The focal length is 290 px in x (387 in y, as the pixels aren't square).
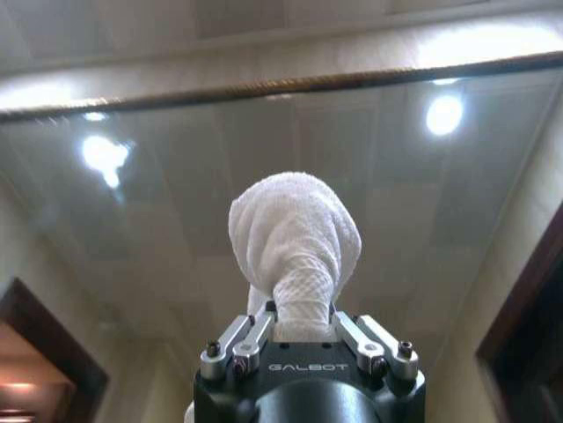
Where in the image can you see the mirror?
(157,194)

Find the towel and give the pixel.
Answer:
[294, 248]

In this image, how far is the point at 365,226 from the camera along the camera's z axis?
1.201m
